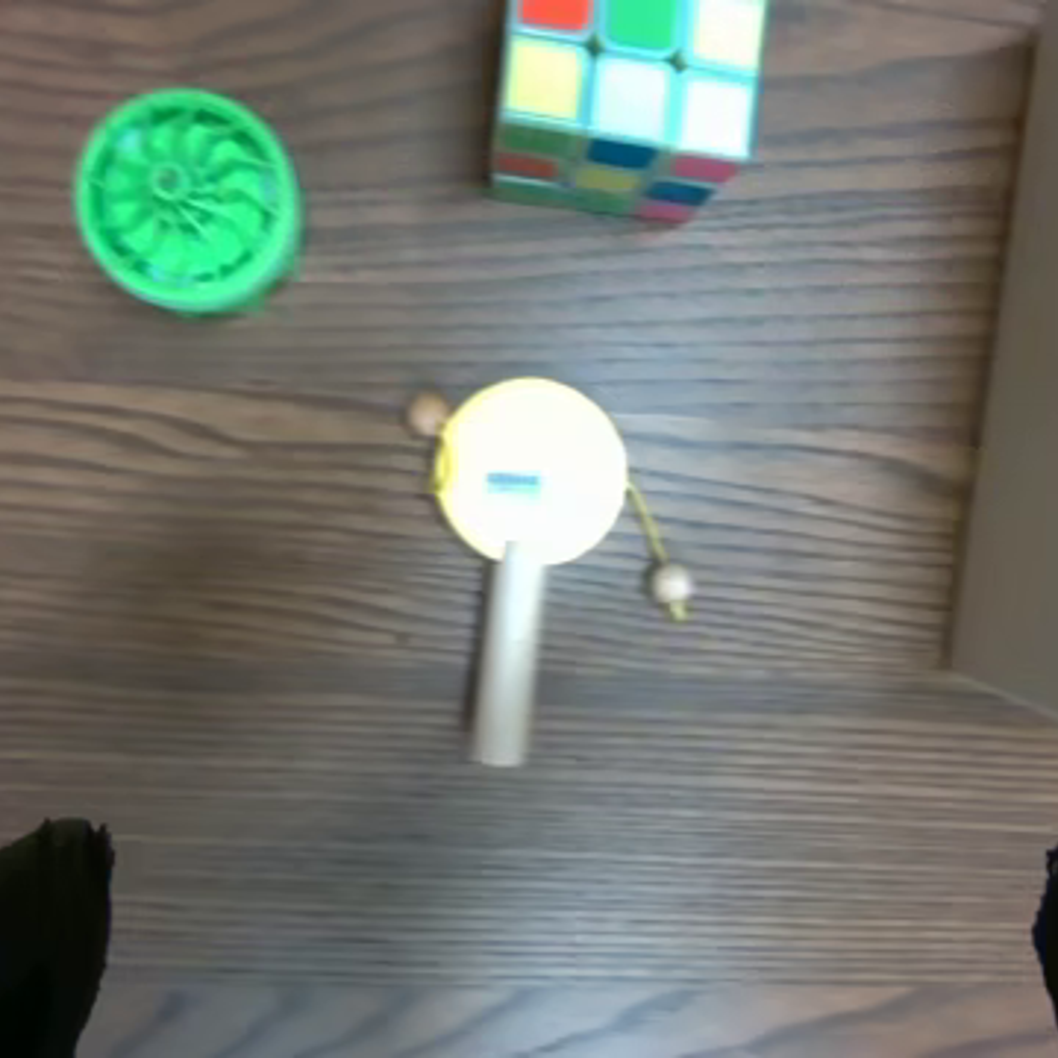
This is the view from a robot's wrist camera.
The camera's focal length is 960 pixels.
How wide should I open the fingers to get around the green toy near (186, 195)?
It measures about 5.2 cm.
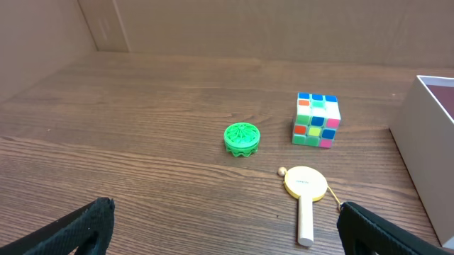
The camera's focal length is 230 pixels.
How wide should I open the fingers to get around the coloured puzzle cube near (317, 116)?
It measures about 5.7 cm.
